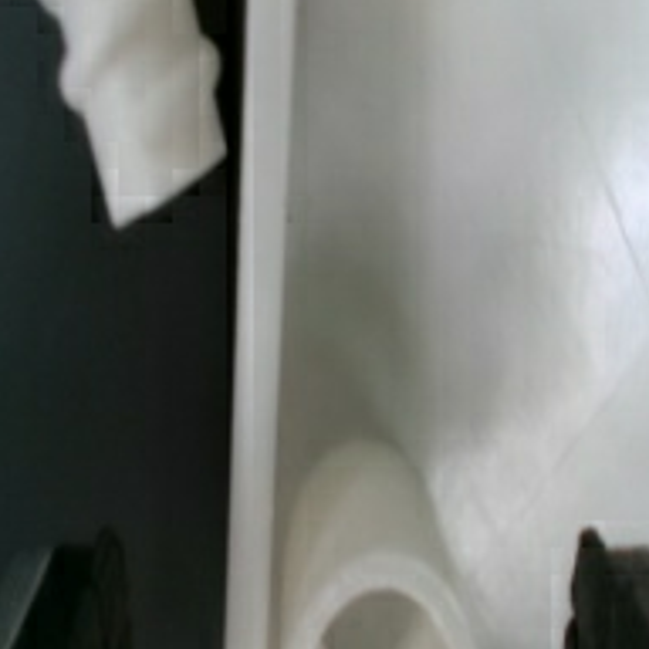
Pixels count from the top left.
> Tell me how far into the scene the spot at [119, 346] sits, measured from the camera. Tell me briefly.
The spot at [119, 346] sits about 110 mm away.
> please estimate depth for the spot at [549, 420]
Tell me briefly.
Its depth is about 117 mm.
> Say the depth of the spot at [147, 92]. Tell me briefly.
It's 81 mm away.
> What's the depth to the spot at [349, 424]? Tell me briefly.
Roughly 115 mm.
